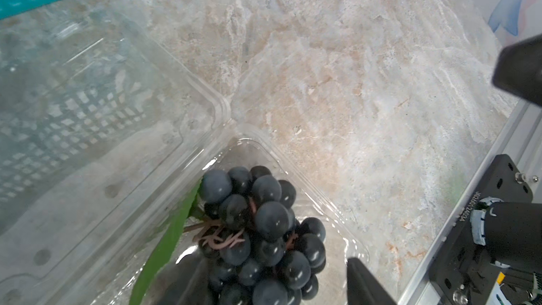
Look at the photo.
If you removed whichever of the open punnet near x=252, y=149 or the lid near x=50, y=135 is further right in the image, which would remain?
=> The lid.
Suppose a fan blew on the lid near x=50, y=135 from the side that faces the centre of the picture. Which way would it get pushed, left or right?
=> Left.
